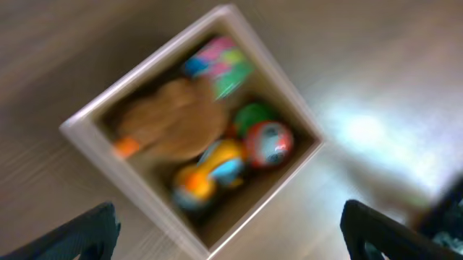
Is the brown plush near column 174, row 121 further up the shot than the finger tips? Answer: yes
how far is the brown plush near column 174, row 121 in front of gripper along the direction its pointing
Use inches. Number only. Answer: 6.1
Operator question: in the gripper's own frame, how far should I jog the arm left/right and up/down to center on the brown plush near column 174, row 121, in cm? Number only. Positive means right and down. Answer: [-5.9, 2.8]
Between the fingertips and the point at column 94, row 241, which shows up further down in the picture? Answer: the point at column 94, row 241
